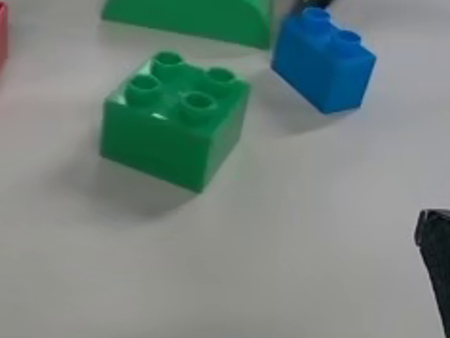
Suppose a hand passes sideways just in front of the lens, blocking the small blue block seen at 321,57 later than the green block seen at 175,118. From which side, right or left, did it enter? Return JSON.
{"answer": "left"}

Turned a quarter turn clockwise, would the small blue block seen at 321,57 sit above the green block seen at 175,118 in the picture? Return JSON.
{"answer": "no"}

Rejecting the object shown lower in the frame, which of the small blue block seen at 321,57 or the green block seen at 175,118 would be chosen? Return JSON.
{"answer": "the small blue block"}

